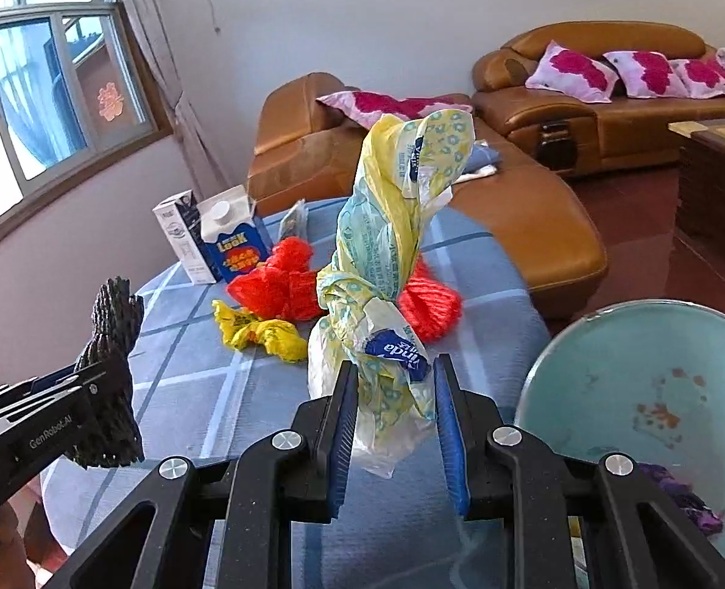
What depth does the camera see the knotted yellow-white plastic bag @ (389, 253) at? (Unit: cm)
13.4 centimetres.
What depth does the camera see the light blue trash bin @ (664, 423) at? (Unit: cm)
27.0 centimetres.
What depth does the camera see the spot at pixel (271, 278) at? (Unit: cm)
34.0 centimetres.
What depth does the camera see the spot at pixel (452, 101) at? (Unit: cm)
200.0 centimetres.
What depth does the camera see the spot at pixel (468, 75) at? (Unit: cm)
216.5 centimetres.
What depth does the camera see the spot at pixel (555, 436) at? (Unit: cm)
28.3 centimetres.
Next, the distance between the knotted yellow-white plastic bag @ (389, 253) and the light blue trash bin @ (664, 423). (Unit: cm)
35.1 centimetres.
